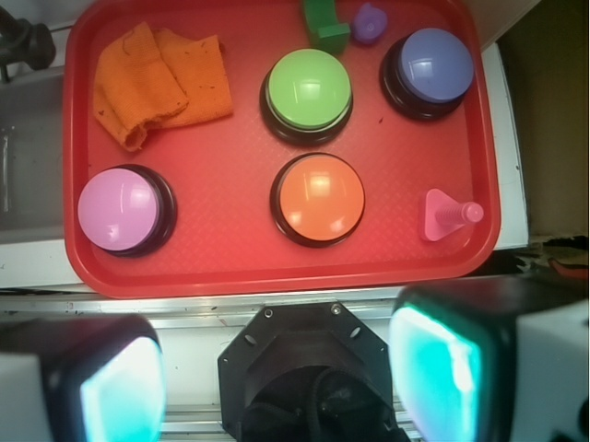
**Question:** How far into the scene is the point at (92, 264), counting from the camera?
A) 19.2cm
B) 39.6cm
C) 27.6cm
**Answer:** C)

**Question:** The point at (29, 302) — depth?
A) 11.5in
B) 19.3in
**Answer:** A)

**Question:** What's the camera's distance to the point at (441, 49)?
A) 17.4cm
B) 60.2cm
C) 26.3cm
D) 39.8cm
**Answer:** C)

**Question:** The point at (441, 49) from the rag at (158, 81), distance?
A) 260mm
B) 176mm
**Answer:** A)

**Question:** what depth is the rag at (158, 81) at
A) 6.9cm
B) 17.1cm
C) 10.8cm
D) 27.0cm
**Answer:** D)

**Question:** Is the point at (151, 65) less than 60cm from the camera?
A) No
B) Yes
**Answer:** B)

